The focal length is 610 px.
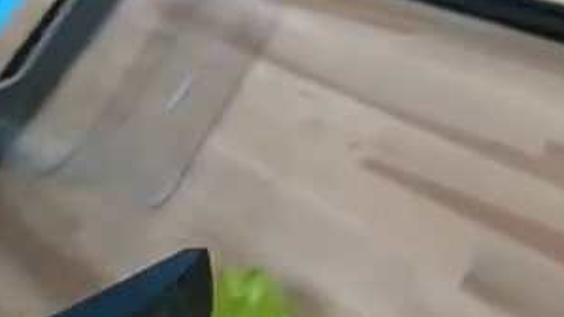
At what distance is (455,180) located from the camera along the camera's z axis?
0.408 meters

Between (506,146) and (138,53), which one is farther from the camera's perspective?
(138,53)

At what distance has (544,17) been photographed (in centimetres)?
40.8

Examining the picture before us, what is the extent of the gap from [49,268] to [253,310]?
0.893ft

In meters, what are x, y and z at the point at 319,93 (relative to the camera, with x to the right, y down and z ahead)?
(0.033, -0.053, 0.506)

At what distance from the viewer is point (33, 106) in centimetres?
72.0

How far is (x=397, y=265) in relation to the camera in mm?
405

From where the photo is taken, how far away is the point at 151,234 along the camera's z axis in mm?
540

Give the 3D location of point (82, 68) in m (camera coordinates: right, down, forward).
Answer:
(-0.210, -0.096, 0.701)

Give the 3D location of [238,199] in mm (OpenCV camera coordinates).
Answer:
(-32, 33, 506)

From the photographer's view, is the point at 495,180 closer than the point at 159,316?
No

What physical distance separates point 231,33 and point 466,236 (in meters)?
0.316

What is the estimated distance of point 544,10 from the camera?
41.0 centimetres

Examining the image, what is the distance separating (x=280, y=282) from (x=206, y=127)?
0.561 ft

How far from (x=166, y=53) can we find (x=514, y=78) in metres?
0.356

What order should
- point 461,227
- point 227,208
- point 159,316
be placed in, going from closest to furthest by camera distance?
point 159,316
point 461,227
point 227,208

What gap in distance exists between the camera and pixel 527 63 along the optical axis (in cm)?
41.4

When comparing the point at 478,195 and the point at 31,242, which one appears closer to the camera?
the point at 478,195

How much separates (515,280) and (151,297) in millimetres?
319

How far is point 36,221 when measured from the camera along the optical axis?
63.0 centimetres

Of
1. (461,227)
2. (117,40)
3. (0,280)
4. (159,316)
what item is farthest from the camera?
(117,40)

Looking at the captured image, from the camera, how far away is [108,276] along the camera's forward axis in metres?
0.546

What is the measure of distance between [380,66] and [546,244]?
0.651ft
